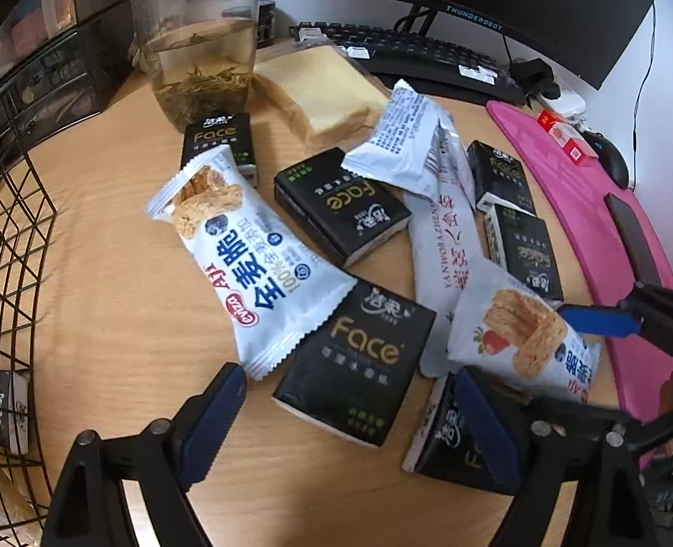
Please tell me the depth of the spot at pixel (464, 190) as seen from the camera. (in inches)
About 6.6 inches.
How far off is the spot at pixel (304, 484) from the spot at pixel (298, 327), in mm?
About 71 millimetres.
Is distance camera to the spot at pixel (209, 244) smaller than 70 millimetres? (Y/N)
N.
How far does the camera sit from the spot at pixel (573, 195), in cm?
About 22.2 centimetres.
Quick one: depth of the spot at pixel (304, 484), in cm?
About 10.1 centimetres.
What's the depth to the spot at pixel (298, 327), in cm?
About 10.8 centimetres.
